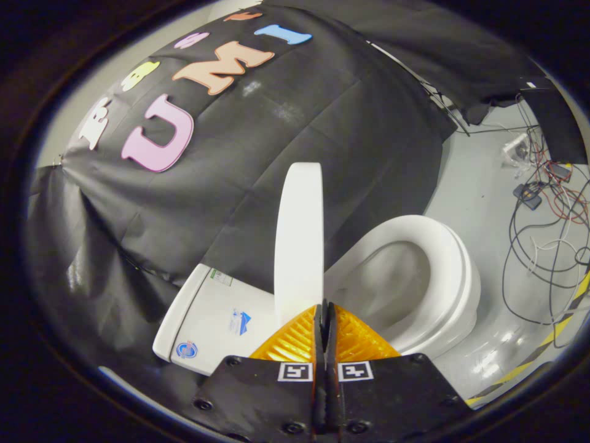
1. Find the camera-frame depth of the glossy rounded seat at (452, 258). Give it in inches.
8.0 in.
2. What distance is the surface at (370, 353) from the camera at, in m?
0.073 m.
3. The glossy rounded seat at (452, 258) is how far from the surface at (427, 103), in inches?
37.4 in.
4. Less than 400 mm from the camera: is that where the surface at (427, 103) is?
No.
